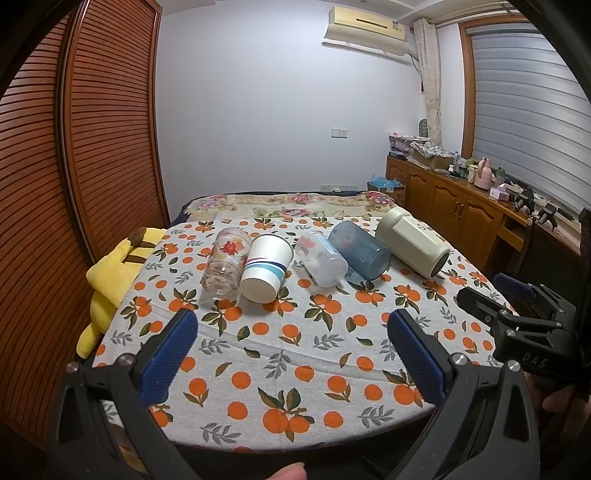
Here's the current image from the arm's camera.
The nearer to the camera, of the spot at x=259, y=390 and the spot at x=420, y=69, is the spot at x=259, y=390.
The nearer to the camera, of the spot at x=388, y=76 and the spot at x=347, y=358, is the spot at x=347, y=358.
The nearer to the camera, of the spot at x=451, y=241 and the spot at x=265, y=81, is the spot at x=451, y=241.
The picture puts the spot at x=173, y=100 at a depth of 1.68 m.
Straight-line distance, the spot at x=388, y=76 to the spot at x=347, y=358: 2.71 m.
